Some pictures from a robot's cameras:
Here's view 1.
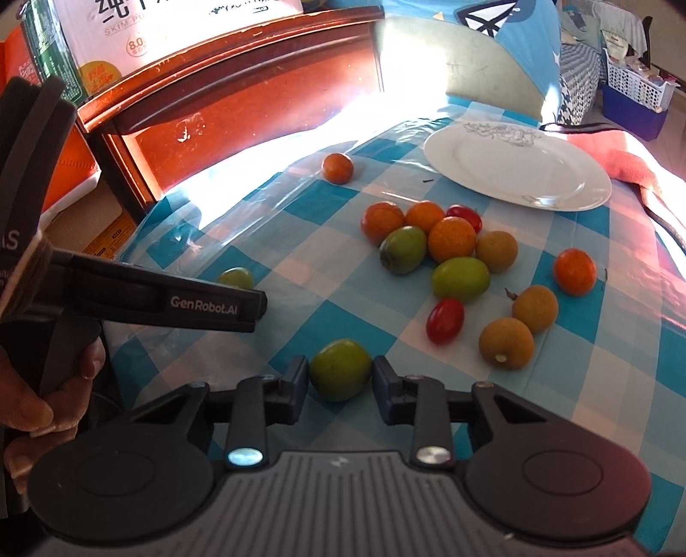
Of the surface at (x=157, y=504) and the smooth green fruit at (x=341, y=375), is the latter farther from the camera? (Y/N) Y.
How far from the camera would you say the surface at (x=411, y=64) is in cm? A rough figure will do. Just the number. 45
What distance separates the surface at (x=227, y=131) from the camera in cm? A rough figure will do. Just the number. 34
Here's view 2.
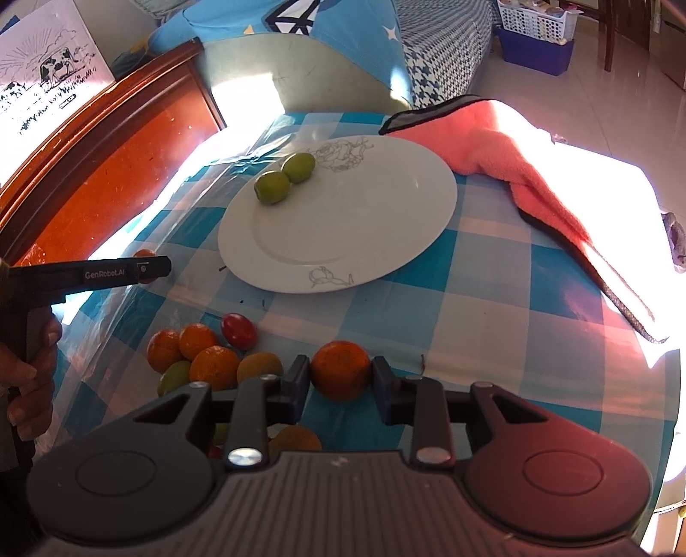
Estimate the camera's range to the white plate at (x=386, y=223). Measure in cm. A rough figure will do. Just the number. 24
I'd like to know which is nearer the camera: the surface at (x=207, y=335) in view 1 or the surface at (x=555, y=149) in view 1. surface at (x=207, y=335) in view 1
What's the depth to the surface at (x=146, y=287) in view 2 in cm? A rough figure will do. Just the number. 28
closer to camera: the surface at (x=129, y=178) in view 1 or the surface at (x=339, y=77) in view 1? surface at (x=129, y=178) in view 1
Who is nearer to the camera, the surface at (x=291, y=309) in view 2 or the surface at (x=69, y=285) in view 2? surface at (x=69, y=285) in view 2
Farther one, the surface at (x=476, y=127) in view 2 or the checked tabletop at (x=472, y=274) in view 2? surface at (x=476, y=127) in view 2
